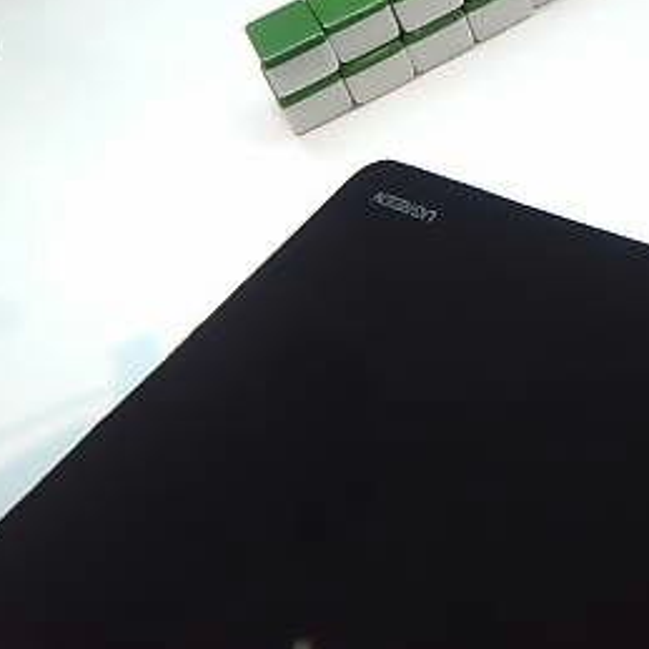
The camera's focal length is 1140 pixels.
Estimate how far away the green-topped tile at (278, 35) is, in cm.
52.6
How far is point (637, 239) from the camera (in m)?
0.426
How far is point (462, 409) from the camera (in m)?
0.389
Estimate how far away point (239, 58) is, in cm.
62.4
